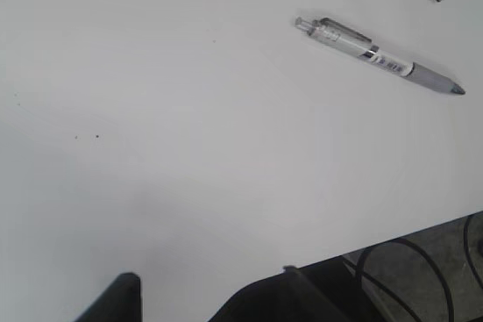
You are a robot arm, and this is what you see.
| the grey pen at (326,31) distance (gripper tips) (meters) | 0.24 |
